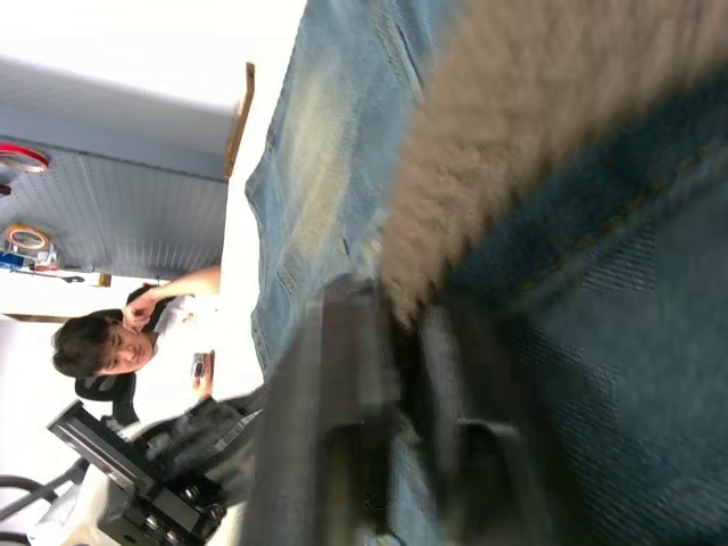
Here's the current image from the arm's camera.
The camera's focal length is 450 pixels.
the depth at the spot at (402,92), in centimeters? 18.0 centimeters
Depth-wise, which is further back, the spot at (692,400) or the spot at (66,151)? the spot at (66,151)
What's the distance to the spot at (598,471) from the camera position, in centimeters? 7.3 centimeters
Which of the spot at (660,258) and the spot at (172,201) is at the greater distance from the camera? the spot at (172,201)
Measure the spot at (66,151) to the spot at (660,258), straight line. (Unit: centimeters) 103.0 centimeters
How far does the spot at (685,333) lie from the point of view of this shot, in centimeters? 6.5 centimeters
